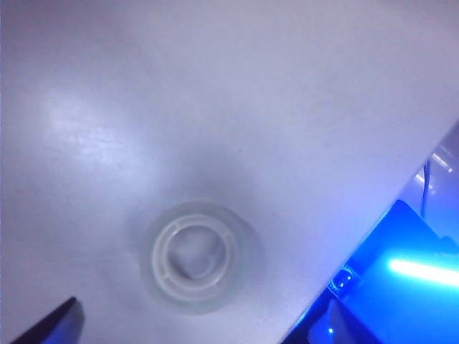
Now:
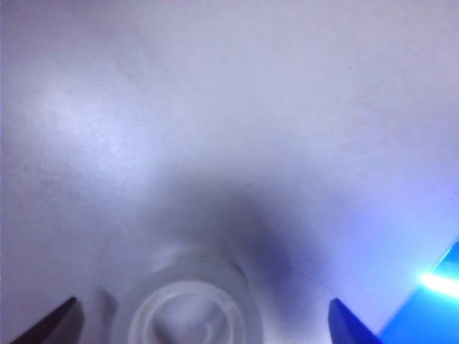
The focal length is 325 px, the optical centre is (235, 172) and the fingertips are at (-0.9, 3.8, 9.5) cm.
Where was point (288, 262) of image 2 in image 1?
[265, 208]
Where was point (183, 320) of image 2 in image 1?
[191, 255]
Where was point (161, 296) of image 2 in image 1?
[175, 227]
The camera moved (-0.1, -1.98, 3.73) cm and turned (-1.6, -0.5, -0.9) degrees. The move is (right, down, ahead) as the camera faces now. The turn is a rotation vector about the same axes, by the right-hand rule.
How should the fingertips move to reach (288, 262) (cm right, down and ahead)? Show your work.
Match in image 1: (265, 208)
Lens distortion: small
With the camera's turn undone = (265, 208) rotated by (1.6, 0.5, 0.9) degrees = (267, 199)
Disparity in y = 199 − 262 = -63 px
Pixels from centre = 199 − 172 = 27 px
Depth = (focal length × move down − pixels from centre × move ahead) / disparity = (325 × (-1.98) − 27 × 3.73) / (-63) = (-643.5 − 100.71) / (-63) = -744.21 / (-63) = 11.8 cm
Right of the camera = (x − centre x) × depth / focal length = (288 − 235) × 11.8 / 325 = 1.9 cm
Down from the camera = (y − centre y) × depth / focal length = (262 − 172) × 11.8 / 325 = 3.3 cm
From the fingertips = (right, down, depth) − fingertips = (1.9, 3.3, 11.8) − (-0.9, 3.8, 9.5) = (2.8, -0.5, 2.3) cm
Between the fingers? no
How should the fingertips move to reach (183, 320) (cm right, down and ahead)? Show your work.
Match in image 1: (191, 255)
Lens distortion: small
With the camera's turn undone = (191, 255) rotated by (1.6, 0.5, 0.9) degrees = (193, 245)
Disparity in y = 245 − 320 = -75 px
Pixels from centre = 245 − 172 = 73 px
Depth = (focal length × move down − pixels from centre × move ahead) / disparity = (325 × (-1.98) − 73 × 3.73) / (-75) = (-643.5 − 272.29) / (-75) = -915.79 / (-75) = 12.2 cm
Right of the camera = (x − centre x) × depth / focal length = (183 − 235) × 12.2 / 325 = -2.0 cm
Down from the camera = (y − centre y) × depth / focal length = (320 − 172) × 12.2 / 325 = 5.6 cm
From the fingertips = (right, down, depth) − fingertips = (-2.0, 5.6, 12.2) − (-0.9, 3.8, 9.5) = (-1.1, 1.8, 2.7) cm
Between the fingers? no
